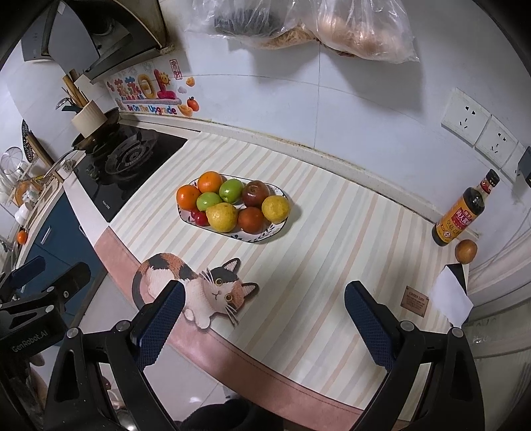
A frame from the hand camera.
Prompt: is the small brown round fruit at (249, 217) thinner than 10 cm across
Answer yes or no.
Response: Yes

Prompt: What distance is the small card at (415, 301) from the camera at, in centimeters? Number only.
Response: 33.0

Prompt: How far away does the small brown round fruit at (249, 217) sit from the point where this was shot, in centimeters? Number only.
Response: 40.3

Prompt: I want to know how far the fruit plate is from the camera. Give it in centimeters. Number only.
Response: 43.4

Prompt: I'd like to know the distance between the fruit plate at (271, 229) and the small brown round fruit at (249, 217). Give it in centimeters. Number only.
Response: 5.9

